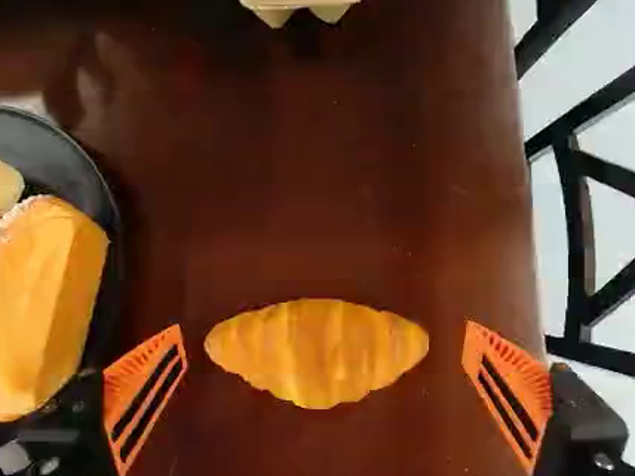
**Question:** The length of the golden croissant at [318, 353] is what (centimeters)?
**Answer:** around 14.1 cm

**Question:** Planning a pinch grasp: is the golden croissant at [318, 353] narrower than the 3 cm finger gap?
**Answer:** no

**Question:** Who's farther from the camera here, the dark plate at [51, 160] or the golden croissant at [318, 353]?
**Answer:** the dark plate

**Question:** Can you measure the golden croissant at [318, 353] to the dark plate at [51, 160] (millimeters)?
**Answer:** around 250 mm

